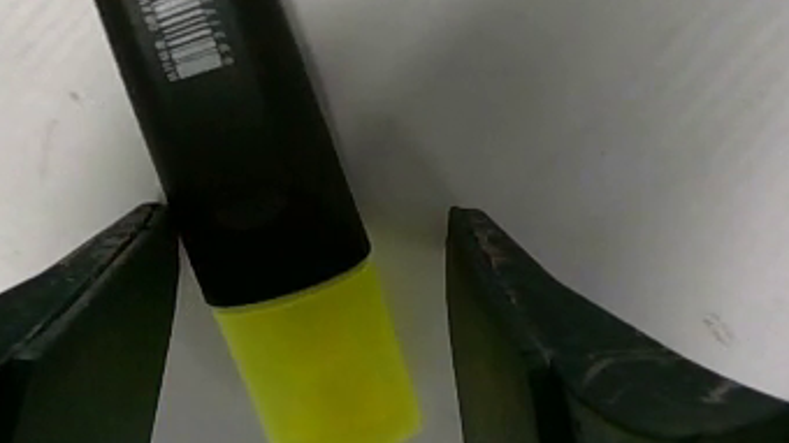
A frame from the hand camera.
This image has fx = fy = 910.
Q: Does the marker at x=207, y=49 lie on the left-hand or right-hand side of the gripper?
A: Left
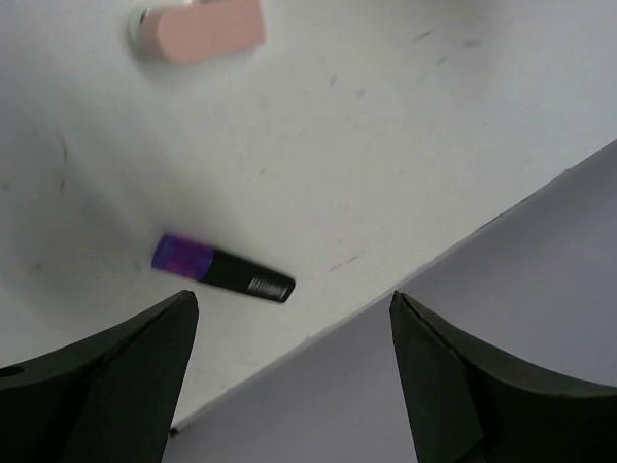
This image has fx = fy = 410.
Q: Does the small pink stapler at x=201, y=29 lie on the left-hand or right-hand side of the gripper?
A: Left
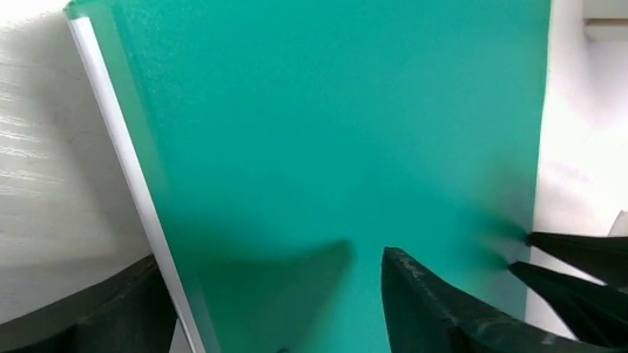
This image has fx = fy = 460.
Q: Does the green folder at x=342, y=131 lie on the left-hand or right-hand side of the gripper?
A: Right
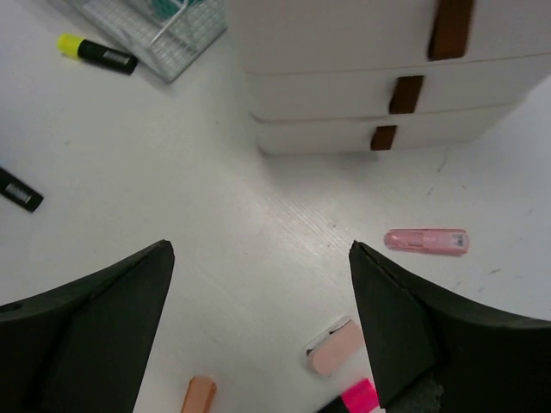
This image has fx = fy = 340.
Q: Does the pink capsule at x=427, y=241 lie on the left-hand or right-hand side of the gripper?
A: Right
